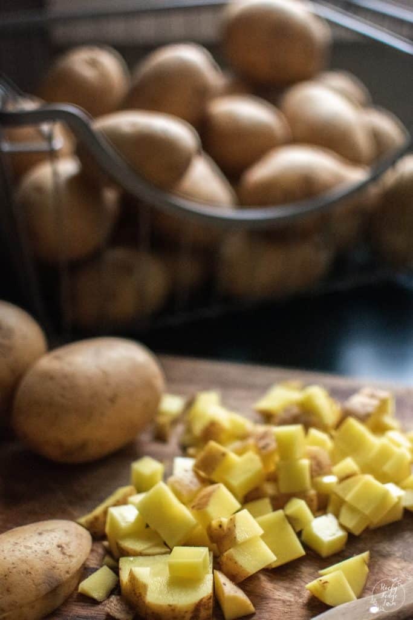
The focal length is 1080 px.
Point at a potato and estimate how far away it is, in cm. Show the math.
Location: (86, 398)
Edges: (16, 432), (158, 366)
Apparent span = sqrt((158 - 16)**2 + (432 - 366)**2) = 157 px
Actual span ~ 8.3 cm
Distance from the camera = focal length * actual span / apparent span = 1080 * 8.3 / 157 = 57.1 cm
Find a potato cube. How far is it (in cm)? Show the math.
Location: (166, 514)
Edges: (148, 491), (184, 539)
Apparent span = sqrt((184 - 148)**2 + (539 - 491)**2) = 60 px
Actual span ~ 2.9 cm
Distance from the camera = focal length * actual span / apparent span = 1080 * 2.9 / 60 = 52.2 cm
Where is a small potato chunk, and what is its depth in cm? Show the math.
Location: (99, 584)
Edges: (80, 593), (114, 574)
Apparent span = sqrt((114 - 80)**2 + (593 - 574)**2) = 39 px
Actual span ~ 1.8 cm
Distance from the camera = focal length * actual span / apparent span = 1080 * 1.8 / 39 = 49.8 cm
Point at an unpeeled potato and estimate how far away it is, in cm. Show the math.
Location: (65, 211)
Edges: (36, 164), (91, 253)
Apparent span = sqrt((91 - 36)**2 + (253 - 164)**2) = 105 px
Actual span ~ 6.3 cm
Distance from the camera = focal length * actual span / apparent span = 1080 * 6.3 / 105 = 64.8 cm
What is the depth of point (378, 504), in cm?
53.3
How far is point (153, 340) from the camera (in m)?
0.722
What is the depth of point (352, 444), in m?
0.570
